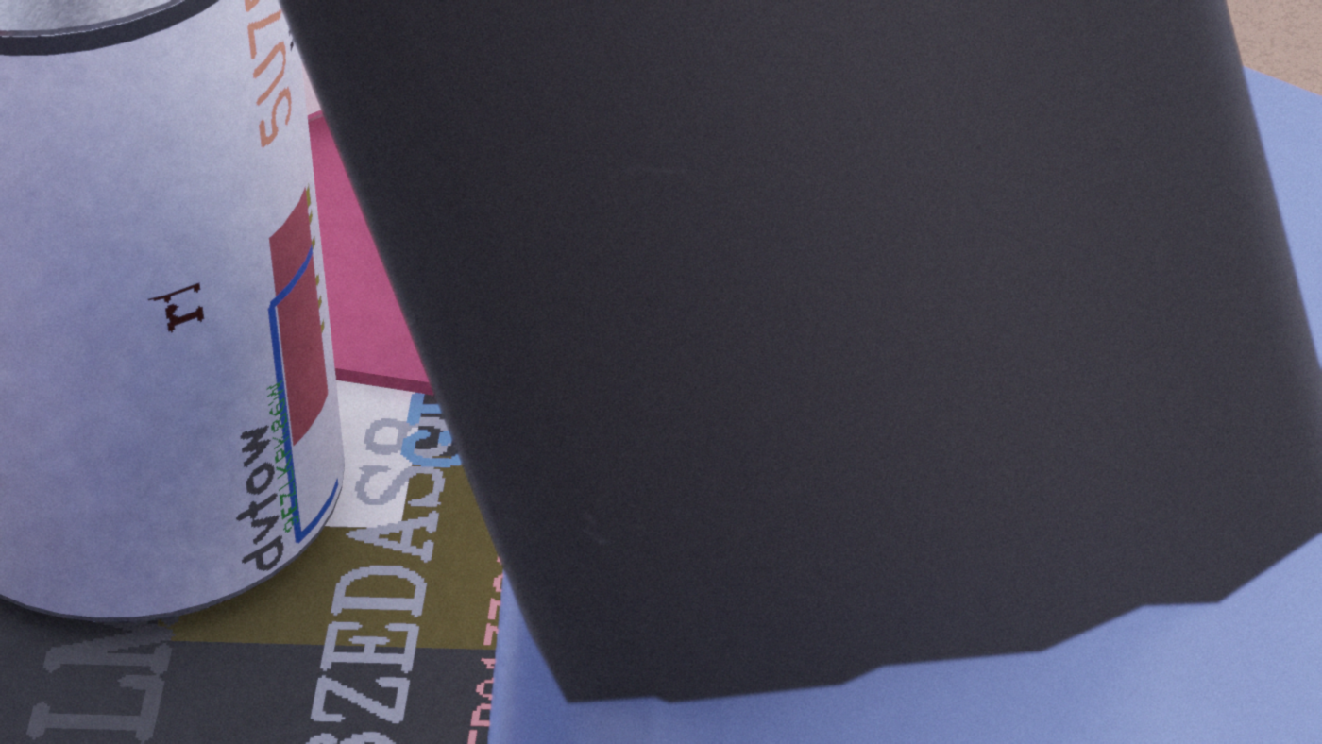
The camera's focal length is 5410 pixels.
1. Guess how far the spot at [1030, 404] is from the lens. (in cm)
The spot at [1030, 404] is at a depth of 45.6 cm.
2. If I'm looking through this camera, how far away is the spot at [1117, 349] (cm)?
Seen from the camera, the spot at [1117, 349] lies at a depth of 45.9 cm.
3. Which lies at a shorter distance from the camera: the spot at [50, 585] or the spot at [1039, 726]?
In the comparison between the spot at [50, 585] and the spot at [1039, 726], the closer to the camera is the spot at [1039, 726].
4. How far off is the spot at [694, 99] from whoever took this picture (cm)?
From where the picture was taken, the spot at [694, 99] is about 43.0 cm away.
